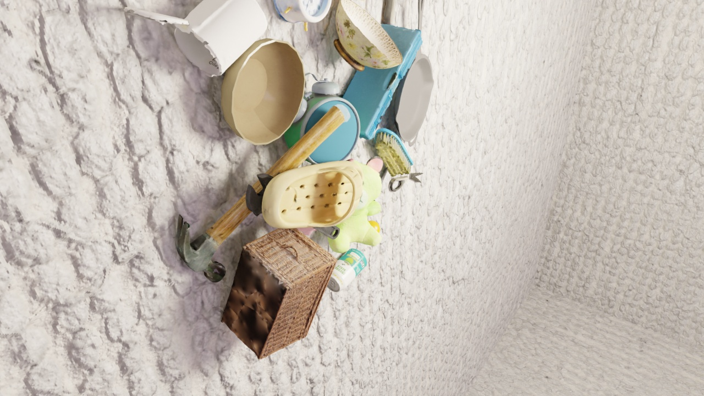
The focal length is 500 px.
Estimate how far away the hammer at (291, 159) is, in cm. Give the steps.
Edge pixels: (338, 106), (205, 277)
Actual span across the line of sight ≈ 33.2 cm
Span in pixels = √((338 − 205)² + (277 − 106)²) = 217 px
Distance from the camera = focal length × actual span ÷ span in pixels = 500 × 33.2 ÷ 217 = 76.5 cm
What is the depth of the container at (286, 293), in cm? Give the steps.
Edge pixels: (299, 231), (251, 349)
Actual span across the line of sight ≈ 21.1 cm
Span in pixels = √((299 − 251)² + (349 − 231)²) = 127 px
Distance from the camera = focal length × actual span ÷ span in pixels = 500 × 21.1 ÷ 127 = 83.1 cm
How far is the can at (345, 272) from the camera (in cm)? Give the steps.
Edge pixels: (328, 288), (362, 253)
Actual span across the line of sight ≈ 10.9 cm
Span in pixels = √((362 − 328)² + (288 − 253)²) = 49 px
Distance from the camera = focal length × actual span ÷ span in pixels = 500 × 10.9 ÷ 49 = 111.2 cm
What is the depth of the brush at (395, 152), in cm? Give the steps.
Edge pixels: (379, 128), (407, 174)
Actual span across the line of sight ≈ 11.8 cm
Span in pixels = √((407 − 379)² + (174 − 128)²) = 54 px
Distance from the camera = focal length × actual span ÷ span in pixels = 500 × 11.8 ÷ 54 = 109.3 cm
